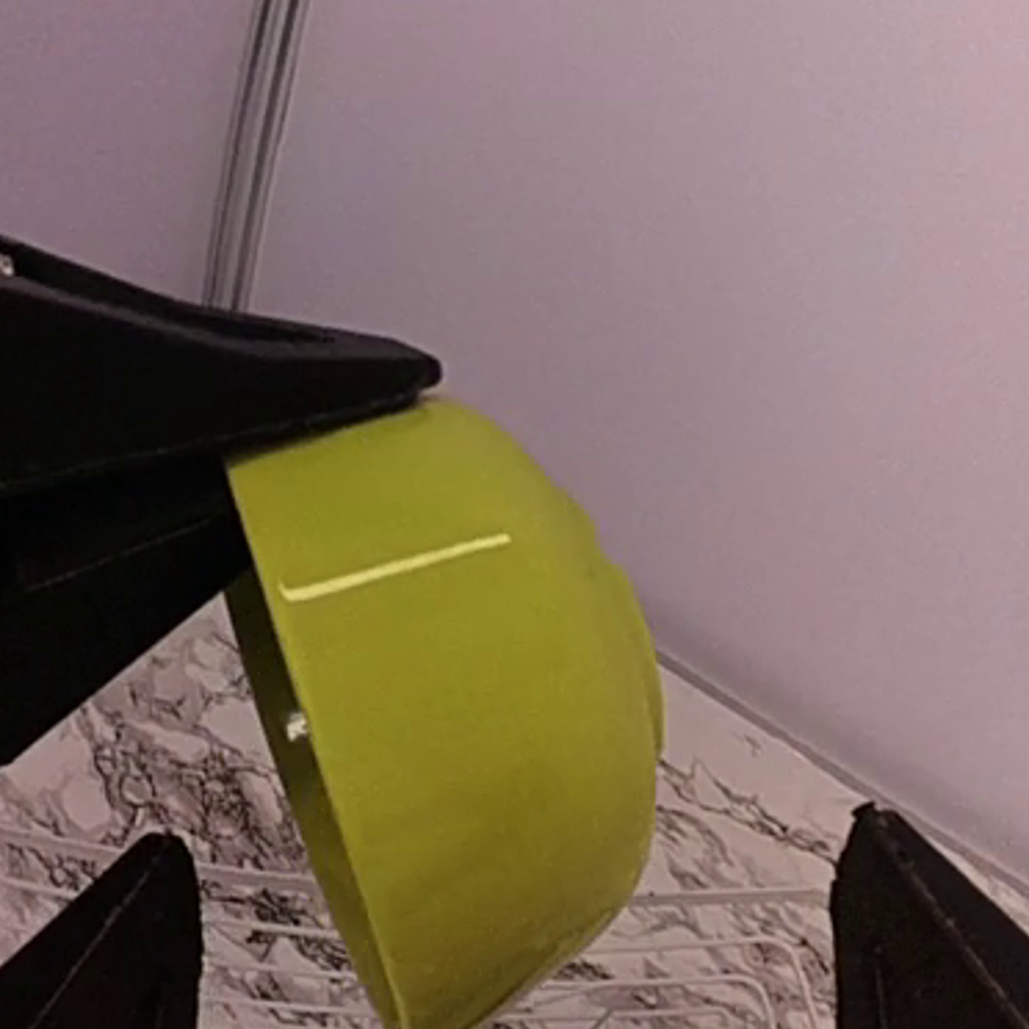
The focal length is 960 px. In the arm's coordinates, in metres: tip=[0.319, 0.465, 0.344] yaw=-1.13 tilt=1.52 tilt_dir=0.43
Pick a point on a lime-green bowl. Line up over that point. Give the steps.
Lime-green bowl: at (446, 643)
Where the gripper would land: (506, 892)
Offset right in the picture ≈ -0.012 m
Offset up in the picture ≈ 0.016 m
Picture right, in the arm's axes = (cos(yaw), sin(yaw)) = (cos(-1.13), sin(-1.13)) = (0.427, -0.904)
Picture up, in the arm's axes = (-sin(yaw), cos(yaw)) = (0.904, 0.427)
Move = offset right · picture right + offset up · picture up = -0.012 · (0.427, -0.904) + 0.016 · (0.904, 0.427) = (0.009, 0.018) m
Goal = tip + move = (0.319, 0.465) + (0.009, 0.018) = (0.328, 0.483) m
Distance to move = √(0.009² + 0.018²) = 0.02012 m
Lined up to begin with (within 0.02 m)? 0.02012 ≥ 0.02, so no
